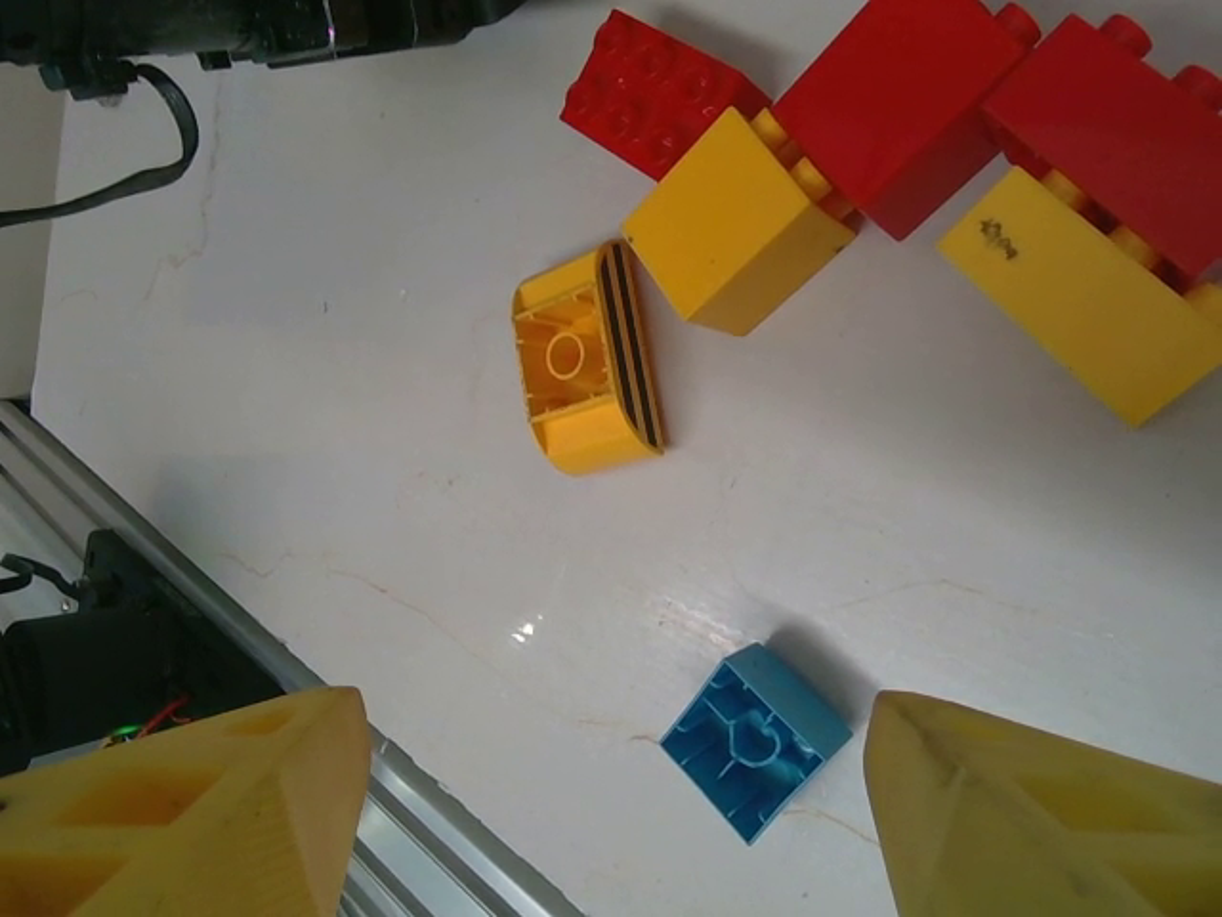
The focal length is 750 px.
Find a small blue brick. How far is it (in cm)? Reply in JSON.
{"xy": [755, 740], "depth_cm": 18.8}
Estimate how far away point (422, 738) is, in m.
0.279
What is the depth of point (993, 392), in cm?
16.5
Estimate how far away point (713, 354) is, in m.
0.206
